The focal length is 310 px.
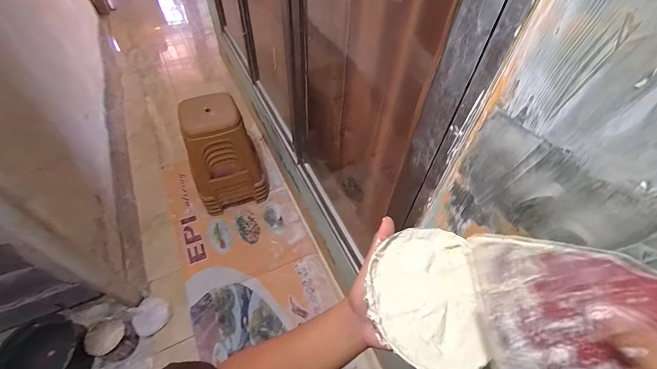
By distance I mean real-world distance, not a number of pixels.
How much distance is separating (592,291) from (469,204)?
335 mm

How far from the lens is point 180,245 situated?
1615mm

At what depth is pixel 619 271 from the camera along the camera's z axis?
184mm

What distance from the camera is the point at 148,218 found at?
1687 mm

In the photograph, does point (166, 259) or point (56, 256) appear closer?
point (56, 256)

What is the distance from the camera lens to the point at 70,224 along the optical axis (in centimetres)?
115.2

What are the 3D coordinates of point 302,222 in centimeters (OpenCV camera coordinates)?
(-14.6, 21.4, 175.2)

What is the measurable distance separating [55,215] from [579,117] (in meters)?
1.419

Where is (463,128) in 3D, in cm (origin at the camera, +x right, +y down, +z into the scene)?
(21.0, -8.7, 47.8)

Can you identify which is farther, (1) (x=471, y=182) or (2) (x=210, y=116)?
(2) (x=210, y=116)

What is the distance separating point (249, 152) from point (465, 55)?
1.292m

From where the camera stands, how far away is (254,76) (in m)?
1.843

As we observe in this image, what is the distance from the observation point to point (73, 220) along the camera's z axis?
1170 millimetres

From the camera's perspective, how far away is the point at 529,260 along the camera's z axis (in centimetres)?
20.9

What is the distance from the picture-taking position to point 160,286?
58.15 inches

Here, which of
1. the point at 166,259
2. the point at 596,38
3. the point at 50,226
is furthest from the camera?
the point at 166,259

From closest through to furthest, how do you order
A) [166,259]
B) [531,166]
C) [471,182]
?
1. [531,166]
2. [471,182]
3. [166,259]

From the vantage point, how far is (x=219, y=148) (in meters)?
1.475

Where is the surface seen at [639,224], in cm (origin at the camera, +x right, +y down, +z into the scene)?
(31.0, 3.9, 30.8)

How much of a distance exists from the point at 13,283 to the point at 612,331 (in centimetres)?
160.6

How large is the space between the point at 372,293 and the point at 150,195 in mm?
1778

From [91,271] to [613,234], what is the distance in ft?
5.241

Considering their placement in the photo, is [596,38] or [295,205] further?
[295,205]
